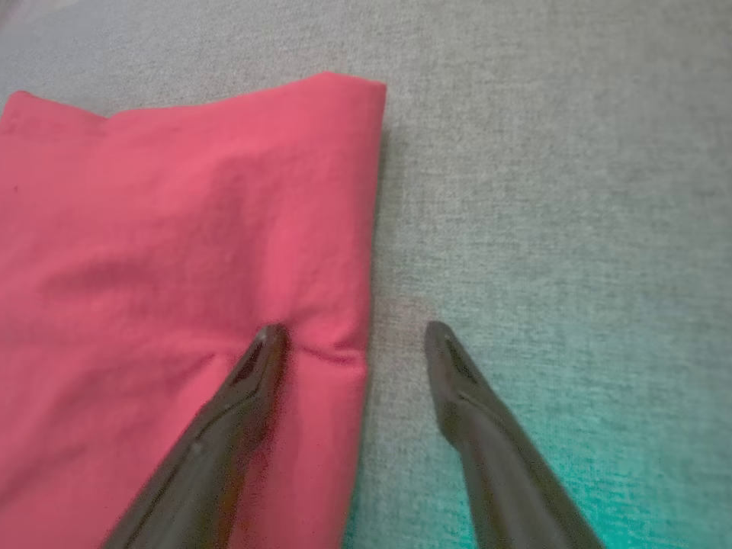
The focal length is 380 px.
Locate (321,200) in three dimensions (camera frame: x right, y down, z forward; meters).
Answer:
(-0.011, -0.019, 0.097)

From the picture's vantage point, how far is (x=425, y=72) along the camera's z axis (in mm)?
134

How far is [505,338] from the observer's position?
0.092m

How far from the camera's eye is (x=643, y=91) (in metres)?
0.111

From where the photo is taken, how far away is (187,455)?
6.3 cm

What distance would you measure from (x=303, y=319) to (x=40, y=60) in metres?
0.292

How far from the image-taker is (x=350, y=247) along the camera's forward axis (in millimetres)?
93

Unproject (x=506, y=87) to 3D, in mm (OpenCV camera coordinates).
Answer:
(44, -58, 123)

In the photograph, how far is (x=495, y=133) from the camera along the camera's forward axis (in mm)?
117

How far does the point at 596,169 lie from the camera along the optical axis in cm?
10.4

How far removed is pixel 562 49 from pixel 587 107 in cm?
2.6

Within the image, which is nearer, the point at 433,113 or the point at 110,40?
the point at 433,113

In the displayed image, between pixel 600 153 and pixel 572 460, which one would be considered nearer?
pixel 572 460

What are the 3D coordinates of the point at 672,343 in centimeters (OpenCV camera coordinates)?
(6.8, 1.5, 8.4)

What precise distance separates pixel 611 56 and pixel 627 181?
46 millimetres

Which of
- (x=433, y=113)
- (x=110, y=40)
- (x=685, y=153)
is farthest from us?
(x=110, y=40)

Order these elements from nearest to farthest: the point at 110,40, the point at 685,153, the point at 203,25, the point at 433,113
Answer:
1. the point at 685,153
2. the point at 433,113
3. the point at 203,25
4. the point at 110,40

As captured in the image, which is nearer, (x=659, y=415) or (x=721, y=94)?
(x=659, y=415)

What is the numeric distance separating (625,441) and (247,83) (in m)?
0.175

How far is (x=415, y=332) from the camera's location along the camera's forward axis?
9.8 cm

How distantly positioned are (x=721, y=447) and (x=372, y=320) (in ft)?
0.262

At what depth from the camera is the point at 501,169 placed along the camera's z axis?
11.1 centimetres

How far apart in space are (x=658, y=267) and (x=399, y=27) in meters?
0.123
